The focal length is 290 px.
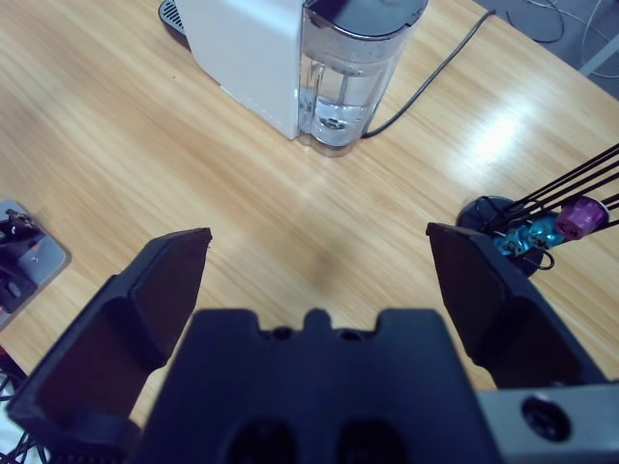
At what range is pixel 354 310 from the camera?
322mm

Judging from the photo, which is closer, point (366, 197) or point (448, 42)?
point (366, 197)

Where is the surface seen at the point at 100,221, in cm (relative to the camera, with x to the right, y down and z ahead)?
(-24.5, -2.7, 32.2)

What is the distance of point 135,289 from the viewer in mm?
78

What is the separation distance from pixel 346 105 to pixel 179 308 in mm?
262

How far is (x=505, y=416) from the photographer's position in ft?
0.153

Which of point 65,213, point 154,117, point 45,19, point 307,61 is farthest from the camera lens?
point 45,19

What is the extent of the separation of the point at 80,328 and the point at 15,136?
0.446 m

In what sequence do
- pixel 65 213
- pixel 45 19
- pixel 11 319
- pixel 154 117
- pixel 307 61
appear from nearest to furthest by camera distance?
pixel 307 61 < pixel 11 319 < pixel 65 213 < pixel 154 117 < pixel 45 19

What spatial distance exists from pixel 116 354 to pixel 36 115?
0.450m

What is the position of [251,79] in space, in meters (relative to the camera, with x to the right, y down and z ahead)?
(-0.073, -0.187, 0.323)

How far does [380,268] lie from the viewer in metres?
0.338

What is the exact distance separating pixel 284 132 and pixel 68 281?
0.295 m

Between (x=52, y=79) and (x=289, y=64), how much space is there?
344 millimetres

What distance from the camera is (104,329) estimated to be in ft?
0.239

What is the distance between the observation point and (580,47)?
5.169 ft

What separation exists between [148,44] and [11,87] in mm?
188

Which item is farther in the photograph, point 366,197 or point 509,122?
point 509,122

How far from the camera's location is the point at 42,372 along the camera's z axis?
0.057 meters

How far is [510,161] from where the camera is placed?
1.292 ft

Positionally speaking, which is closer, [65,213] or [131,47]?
[65,213]

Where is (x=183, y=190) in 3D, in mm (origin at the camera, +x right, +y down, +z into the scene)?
(-159, -65, 342)

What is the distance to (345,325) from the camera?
317mm
